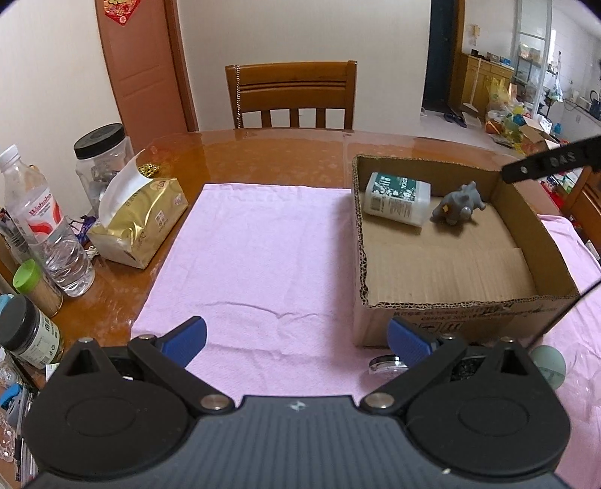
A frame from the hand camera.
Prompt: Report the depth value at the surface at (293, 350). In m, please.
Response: 0.252 m

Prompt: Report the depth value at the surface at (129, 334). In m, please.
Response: 0.263 m

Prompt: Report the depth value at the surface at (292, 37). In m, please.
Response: 1.489 m

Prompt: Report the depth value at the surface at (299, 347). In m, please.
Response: 0.254 m

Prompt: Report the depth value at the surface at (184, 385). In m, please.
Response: 0.065 m

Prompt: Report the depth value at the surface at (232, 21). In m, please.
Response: 1.399 m

